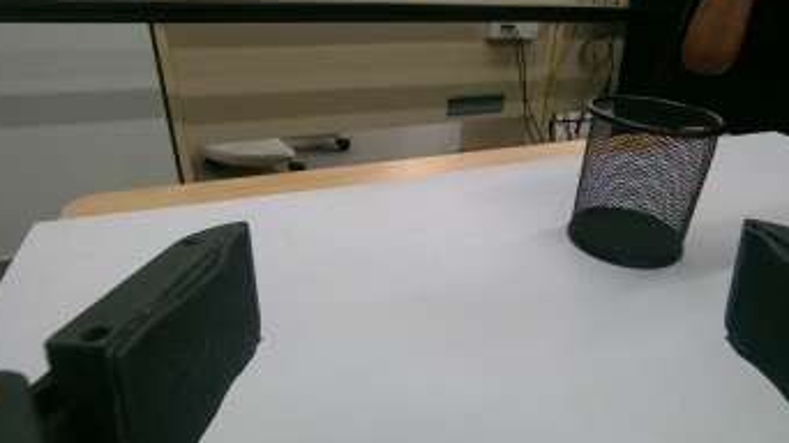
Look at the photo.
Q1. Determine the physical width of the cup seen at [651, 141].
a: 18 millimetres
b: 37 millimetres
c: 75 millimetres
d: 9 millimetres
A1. c: 75 millimetres

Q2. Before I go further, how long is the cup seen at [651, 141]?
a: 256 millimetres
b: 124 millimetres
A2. b: 124 millimetres

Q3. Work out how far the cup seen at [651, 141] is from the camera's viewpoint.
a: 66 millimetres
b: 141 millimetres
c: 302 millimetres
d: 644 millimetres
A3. c: 302 millimetres

